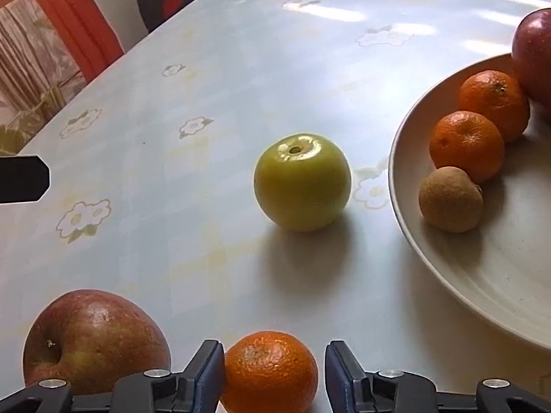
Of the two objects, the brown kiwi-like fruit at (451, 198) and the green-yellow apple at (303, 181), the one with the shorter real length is the brown kiwi-like fruit.
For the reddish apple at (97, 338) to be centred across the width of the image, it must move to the right.
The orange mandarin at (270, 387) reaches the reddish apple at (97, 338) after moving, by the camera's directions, 6 centimetres left, 1 centimetre up and 3 centimetres forward.
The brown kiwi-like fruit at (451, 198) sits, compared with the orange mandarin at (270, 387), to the right in the photo.
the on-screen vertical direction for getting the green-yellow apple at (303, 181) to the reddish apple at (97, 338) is down
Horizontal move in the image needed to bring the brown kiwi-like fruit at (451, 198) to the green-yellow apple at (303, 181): left.
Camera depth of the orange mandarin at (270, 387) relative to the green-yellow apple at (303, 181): closer.
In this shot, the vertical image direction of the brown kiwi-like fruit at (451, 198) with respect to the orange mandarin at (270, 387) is up.
